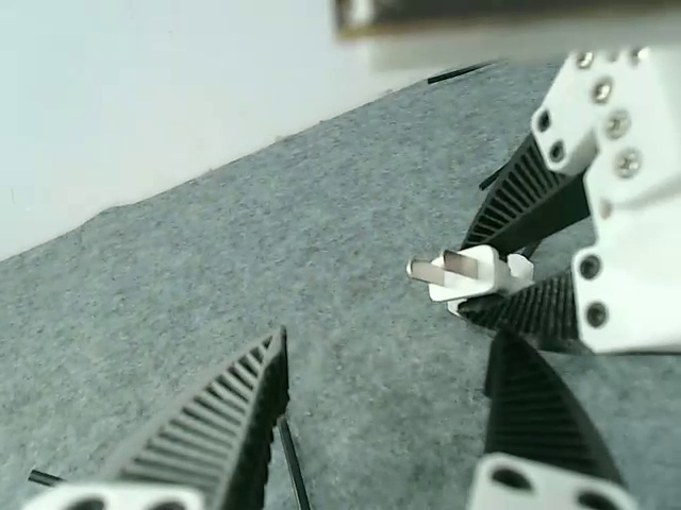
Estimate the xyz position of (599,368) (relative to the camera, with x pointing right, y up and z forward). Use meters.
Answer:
(0.133, -0.058, 0.246)

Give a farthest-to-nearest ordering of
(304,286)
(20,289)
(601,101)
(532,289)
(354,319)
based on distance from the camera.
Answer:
(20,289)
(304,286)
(354,319)
(532,289)
(601,101)

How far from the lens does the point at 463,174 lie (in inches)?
15.04

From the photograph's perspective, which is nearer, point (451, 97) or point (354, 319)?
point (354, 319)

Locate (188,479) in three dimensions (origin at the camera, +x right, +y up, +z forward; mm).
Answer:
(-23, -35, 76)

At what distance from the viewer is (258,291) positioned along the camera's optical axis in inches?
13.73

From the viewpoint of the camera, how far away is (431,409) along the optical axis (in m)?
0.253

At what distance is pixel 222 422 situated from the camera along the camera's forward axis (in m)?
0.088

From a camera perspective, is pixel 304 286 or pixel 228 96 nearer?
pixel 304 286

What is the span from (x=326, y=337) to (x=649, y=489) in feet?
0.588

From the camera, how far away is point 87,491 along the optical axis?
70 mm

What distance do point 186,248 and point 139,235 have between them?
6.2 centimetres

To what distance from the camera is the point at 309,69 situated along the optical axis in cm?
46.9

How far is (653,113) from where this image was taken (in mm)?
81

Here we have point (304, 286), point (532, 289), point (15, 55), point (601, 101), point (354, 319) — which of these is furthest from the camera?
point (15, 55)

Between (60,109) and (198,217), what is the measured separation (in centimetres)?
14.4

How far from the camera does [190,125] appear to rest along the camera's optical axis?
46.0 cm

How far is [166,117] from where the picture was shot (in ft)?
1.466

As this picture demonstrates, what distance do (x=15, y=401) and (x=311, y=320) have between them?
0.215 meters

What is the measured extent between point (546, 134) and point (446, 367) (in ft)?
0.562

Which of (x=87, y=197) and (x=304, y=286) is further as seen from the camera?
(x=87, y=197)

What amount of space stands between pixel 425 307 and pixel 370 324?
1.40 inches

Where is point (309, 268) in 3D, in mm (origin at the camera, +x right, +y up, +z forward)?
(-21, -10, 352)
